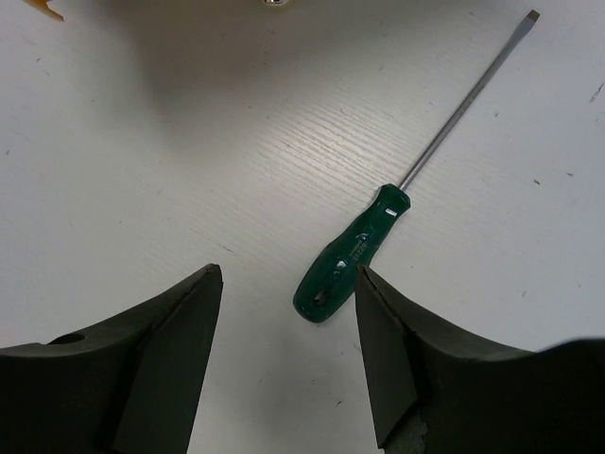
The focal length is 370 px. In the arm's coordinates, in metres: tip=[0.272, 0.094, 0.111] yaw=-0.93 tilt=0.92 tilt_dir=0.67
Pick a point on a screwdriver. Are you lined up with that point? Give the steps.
Screwdriver: pixel (326, 286)
Where the gripper would land, going straight down: (300, 261)
Error right in the image ≈ 0.018 m
Error up in the image ≈ -0.013 m
Image right, in the arm's axes = (cos(yaw), sin(yaw)) = (cos(-0.93), sin(-0.93)) = (0.598, -0.802)
Image up, in the arm's axes = (-sin(yaw), cos(yaw)) = (0.802, 0.598)
Move = error right · image right + error up · image up = 0.018 · (0.598, -0.802) + (-0.013) · (0.802, 0.598) = (0.000, -0.022) m
Goal = tip + move = (0.272, 0.094) + (0.000, -0.022) = (0.272, 0.072) m
Distance to move = √(0.000² + (-0.022)²) = 0.022 m
Lined up (within 0.02 m)? 0.022 ≥ 0.02, so no
